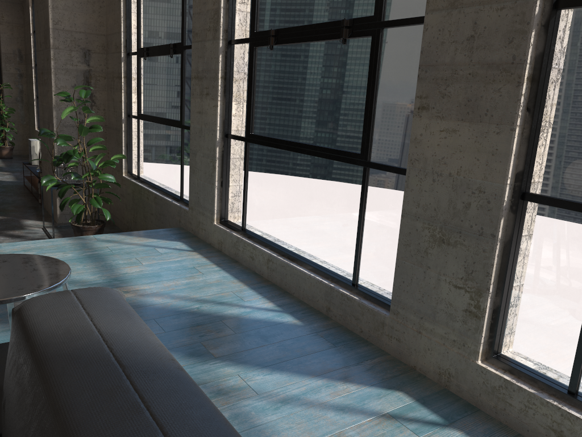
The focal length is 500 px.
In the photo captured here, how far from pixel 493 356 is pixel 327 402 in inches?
25.4

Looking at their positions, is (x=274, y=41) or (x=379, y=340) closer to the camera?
(x=379, y=340)

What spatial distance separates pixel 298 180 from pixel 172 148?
75.7 inches

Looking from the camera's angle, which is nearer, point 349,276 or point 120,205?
point 349,276

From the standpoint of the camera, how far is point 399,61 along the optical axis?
7.17 ft

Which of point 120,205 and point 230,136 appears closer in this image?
point 230,136

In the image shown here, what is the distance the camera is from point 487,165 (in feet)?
5.88

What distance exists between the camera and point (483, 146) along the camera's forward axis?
1796 millimetres

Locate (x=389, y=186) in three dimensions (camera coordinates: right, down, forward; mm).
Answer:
(446, -146, 2294)

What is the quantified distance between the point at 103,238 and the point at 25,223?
2.51m

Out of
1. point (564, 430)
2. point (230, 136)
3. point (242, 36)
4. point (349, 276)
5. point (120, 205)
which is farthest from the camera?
point (120, 205)

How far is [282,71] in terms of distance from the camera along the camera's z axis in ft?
9.61

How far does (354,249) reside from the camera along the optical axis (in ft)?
8.29

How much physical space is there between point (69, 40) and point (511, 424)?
5.47 metres

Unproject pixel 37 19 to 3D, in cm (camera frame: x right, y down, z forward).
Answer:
(-291, -228, 579)

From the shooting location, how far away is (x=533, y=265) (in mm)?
1751

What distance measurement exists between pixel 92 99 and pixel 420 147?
4.67 meters

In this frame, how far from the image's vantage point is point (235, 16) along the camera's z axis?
10.9 feet

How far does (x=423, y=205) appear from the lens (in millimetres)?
2047

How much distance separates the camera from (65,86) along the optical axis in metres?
5.47

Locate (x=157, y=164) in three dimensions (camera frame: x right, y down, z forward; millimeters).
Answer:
(-1264, -513, 4761)

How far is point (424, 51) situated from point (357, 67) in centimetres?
48

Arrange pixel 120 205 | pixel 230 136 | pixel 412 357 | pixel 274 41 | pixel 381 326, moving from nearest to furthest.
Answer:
pixel 412 357, pixel 381 326, pixel 274 41, pixel 230 136, pixel 120 205
